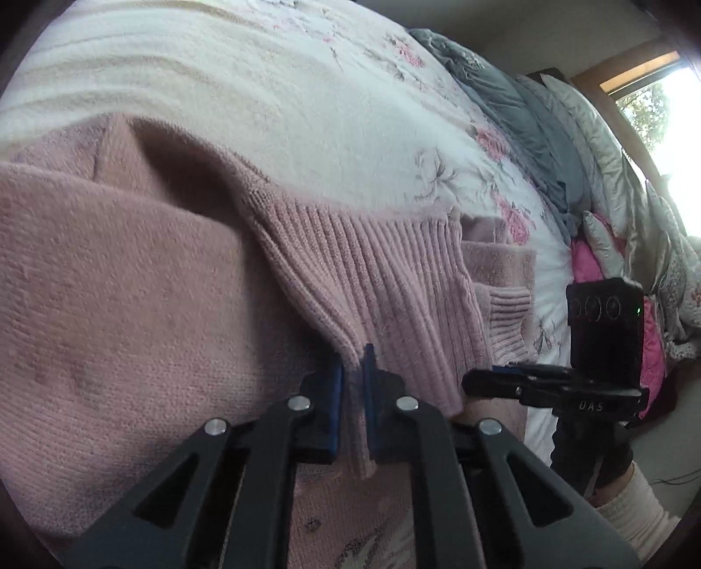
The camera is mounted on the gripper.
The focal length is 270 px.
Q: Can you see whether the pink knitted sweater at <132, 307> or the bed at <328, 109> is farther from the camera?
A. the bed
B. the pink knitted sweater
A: A
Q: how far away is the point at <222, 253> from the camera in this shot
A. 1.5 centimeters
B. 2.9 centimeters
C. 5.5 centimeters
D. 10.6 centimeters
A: D
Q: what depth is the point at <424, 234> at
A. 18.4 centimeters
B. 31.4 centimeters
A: A
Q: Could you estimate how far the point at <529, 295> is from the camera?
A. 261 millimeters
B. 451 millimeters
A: A
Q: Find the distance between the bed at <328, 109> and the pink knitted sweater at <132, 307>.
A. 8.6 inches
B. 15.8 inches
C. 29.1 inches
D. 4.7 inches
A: A
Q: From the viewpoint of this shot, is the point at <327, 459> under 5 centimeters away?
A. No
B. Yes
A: A
